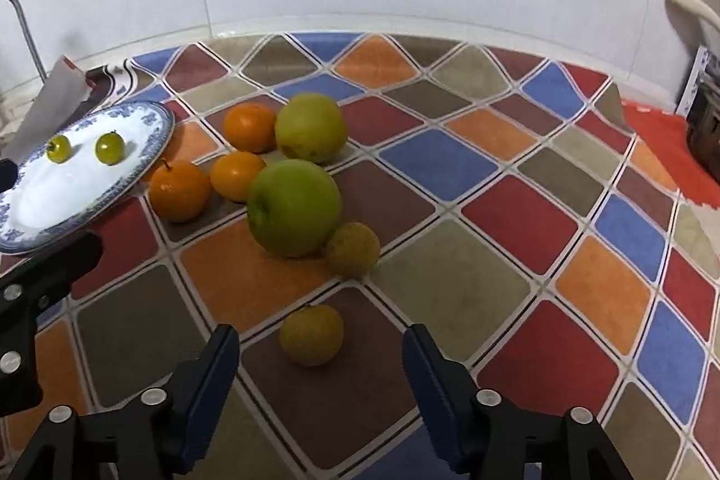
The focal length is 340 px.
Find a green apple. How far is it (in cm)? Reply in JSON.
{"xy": [295, 205], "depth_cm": 15.6}
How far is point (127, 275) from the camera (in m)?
0.182
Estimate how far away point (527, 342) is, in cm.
14.2
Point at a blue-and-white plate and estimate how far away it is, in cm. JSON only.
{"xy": [52, 200], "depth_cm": 23.5}
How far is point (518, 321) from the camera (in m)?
0.150
